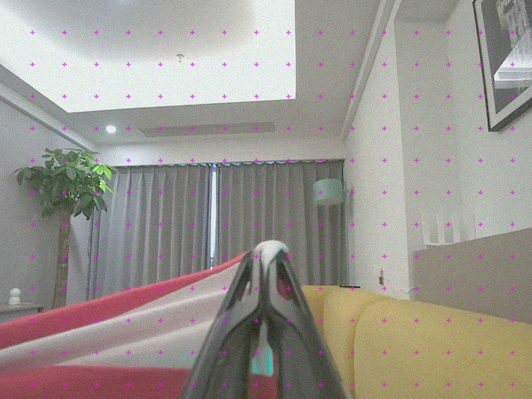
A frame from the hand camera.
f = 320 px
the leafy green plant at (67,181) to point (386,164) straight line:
2.74m
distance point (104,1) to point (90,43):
0.45m
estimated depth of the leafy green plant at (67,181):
2.98m
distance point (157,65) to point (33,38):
0.89m
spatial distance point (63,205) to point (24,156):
0.54m
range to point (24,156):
2.94m
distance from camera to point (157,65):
2.72m
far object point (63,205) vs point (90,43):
Point (63,205)
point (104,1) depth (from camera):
2.14m
